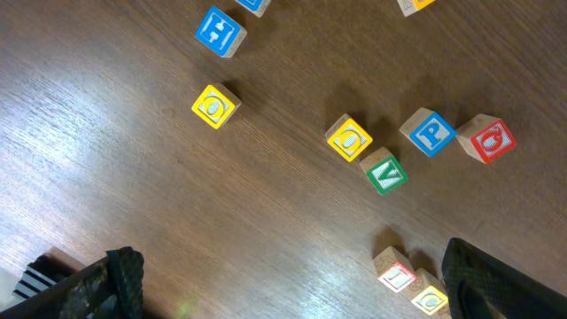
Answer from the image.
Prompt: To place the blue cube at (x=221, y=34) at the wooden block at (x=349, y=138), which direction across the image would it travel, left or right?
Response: Right

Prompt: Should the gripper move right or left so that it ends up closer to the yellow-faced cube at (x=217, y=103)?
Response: Left

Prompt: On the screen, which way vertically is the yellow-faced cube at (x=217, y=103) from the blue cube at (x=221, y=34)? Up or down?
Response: Down

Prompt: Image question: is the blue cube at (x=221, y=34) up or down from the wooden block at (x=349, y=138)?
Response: Up

